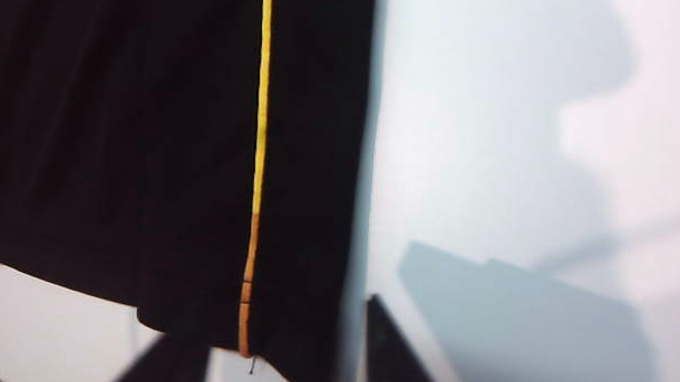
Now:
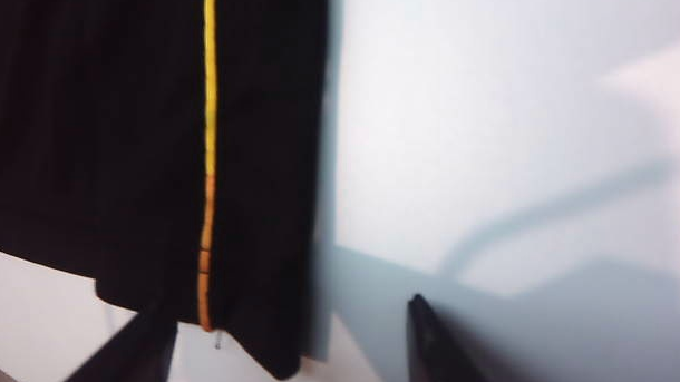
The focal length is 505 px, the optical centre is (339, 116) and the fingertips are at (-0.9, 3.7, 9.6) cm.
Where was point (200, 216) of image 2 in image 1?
[245, 251]
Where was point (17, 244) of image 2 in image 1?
[52, 271]
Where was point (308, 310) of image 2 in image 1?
[337, 339]
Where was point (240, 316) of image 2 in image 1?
[276, 344]
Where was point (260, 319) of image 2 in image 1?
[295, 344]
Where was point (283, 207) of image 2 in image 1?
[320, 246]
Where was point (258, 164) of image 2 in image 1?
[299, 206]
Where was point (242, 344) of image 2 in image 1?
[278, 370]
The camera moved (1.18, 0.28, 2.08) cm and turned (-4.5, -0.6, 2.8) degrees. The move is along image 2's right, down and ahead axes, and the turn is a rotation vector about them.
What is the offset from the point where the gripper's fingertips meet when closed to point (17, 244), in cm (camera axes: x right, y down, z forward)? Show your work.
In image 1: (52, 271)
Lens distortion: small
Without the rotation = (52, 271) rotated by (4.5, 0.6, -2.8) degrees = (72, 241)
Disparity in x = 72 − 17 = 55 px
Pixels from centre = 72 − 339 = -267 px
Depth = (focal length × move right − pixels from centre × move ahead) / disparity = (505 × 1.18 − (-267) × 2.08) / 55 = (595.9 − (-555.36)) / 55 = 1151.26 / 55 = 20.9 cm
Right of the camera = (x − centre x) × depth / focal length = (17 − 339) × 20.9 / 505 = -13.3 cm
Down from the camera = (y − centre y) × depth / focal length = (244 − 116) × 20.9 / 505 = 5.3 cm
From the fingertips = (right, down, depth) − fingertips = (-13.3, 5.3, 20.9) − (-0.9, 3.7, 9.6) = (-12.4, 1.6, 11.3) cm
Between the fingers? no
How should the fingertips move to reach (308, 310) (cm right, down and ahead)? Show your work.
In image 1: (337, 339)
Lens distortion: small
Without the rotation = (337, 339) rotated by (4.5, 0.6, -2.8) degrees = (352, 293)
Disparity in x = 352 − 308 = 44 px
Pixels from centre = 352 − 339 = 13 px
Depth = (focal length × move right − pixels from centre × move ahead) / disparity = (505 × 1.18 − 13 × 2.08) / 44 = (595.9 − 27.04) / 44 = 568.86 / 44 = 12.9 cm
Right of the camera = (x − centre x) × depth / focal length = (308 − 339) × 12.9 / 505 = -0.8 cm
Down from the camera = (y − centre y) × depth / focal length = (310 − 116) × 12.9 / 505 = 5.0 cm
From the fingertips = (right, down, depth) − fingertips = (-0.8, 5.0, 12.9) − (-0.9, 3.7, 9.6) = (0.1, 1.3, 3.3) cm
Between the fingers? no
